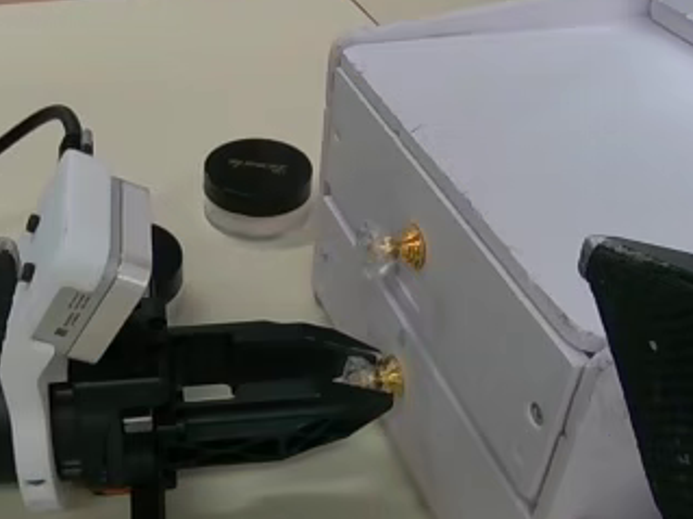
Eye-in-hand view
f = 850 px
Who is nearer to the camera, pixel [555, 64] or pixel [109, 213]?
pixel [109, 213]

Who is nearer to the camera, pixel [522, 209] or pixel [407, 292]?
pixel [522, 209]

Who is nearer to the camera, pixel [674, 255] or pixel [402, 389]?
pixel [674, 255]

So how far away from us is pixel [335, 318] in this picture?
~13.6 inches

